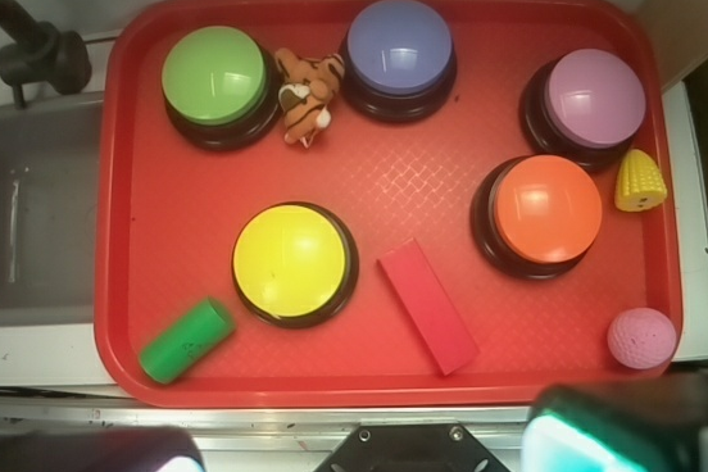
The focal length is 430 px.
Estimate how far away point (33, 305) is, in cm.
30.3
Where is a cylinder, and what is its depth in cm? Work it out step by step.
Location: (185, 340)
Edge pixels: (148, 374), (224, 309)
Size in pixels = √((224 - 148)² + (374 - 309)²) = 100 px
Real size ≈ 6.6 cm
Depth = focal length · real size / size in pixels = 430 · 6.6 / 100 = 28.4 cm
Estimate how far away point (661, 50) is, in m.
0.318
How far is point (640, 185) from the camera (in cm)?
30.3
